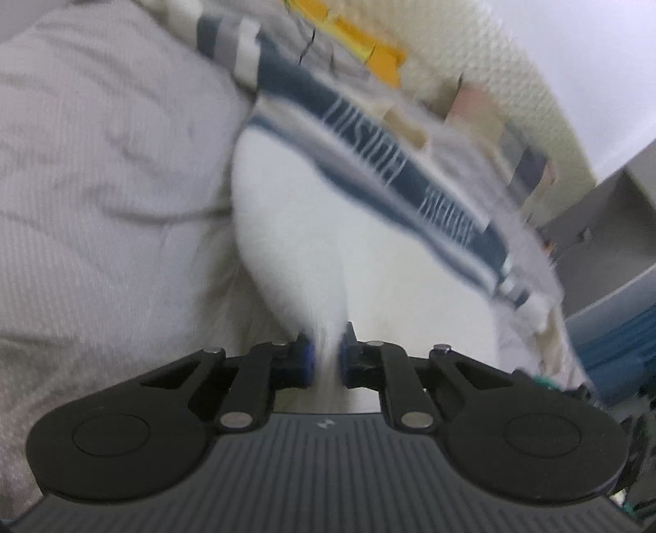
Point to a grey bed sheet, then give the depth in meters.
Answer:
[90, 172], 0.174 meters

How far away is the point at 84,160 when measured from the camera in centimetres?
17.1

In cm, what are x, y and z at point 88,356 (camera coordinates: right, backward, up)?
(-14.2, -13.2, -5.9)

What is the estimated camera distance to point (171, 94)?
0.267m

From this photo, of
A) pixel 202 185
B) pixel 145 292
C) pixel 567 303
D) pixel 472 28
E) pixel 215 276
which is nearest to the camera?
pixel 145 292

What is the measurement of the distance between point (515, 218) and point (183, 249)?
1138 mm

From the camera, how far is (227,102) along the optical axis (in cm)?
32.9

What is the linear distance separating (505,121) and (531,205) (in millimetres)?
454

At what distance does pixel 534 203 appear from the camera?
1.231 m

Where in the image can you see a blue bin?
[615,344]

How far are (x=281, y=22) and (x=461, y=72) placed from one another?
786 mm

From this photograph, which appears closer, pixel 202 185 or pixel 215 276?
pixel 215 276

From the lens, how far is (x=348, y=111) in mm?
387

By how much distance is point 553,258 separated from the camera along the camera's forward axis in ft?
5.198

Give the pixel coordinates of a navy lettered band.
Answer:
(393, 163)

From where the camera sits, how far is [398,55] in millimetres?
903

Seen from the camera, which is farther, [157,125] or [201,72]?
[201,72]

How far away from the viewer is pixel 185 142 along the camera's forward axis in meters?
0.257

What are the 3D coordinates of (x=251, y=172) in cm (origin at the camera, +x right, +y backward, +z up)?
(-6.6, -25.6, 7.5)

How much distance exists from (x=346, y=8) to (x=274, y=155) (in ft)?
3.083

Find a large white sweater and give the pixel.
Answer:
[369, 262]
